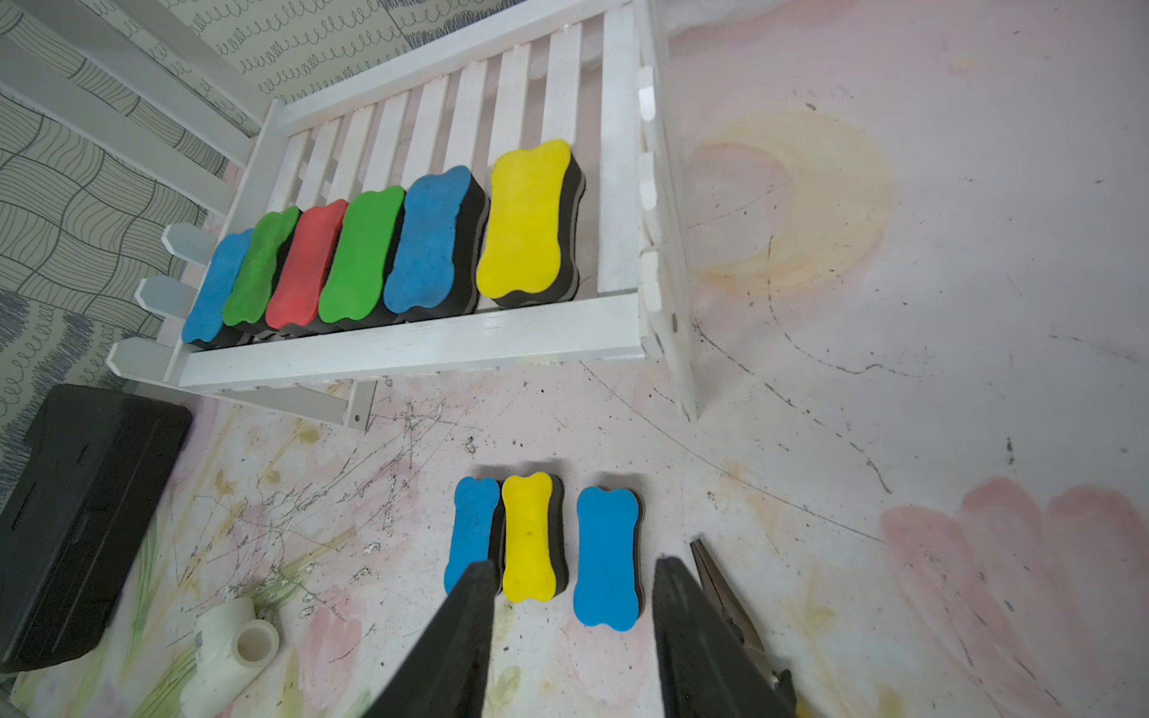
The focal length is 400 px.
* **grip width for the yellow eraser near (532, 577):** 3.6cm
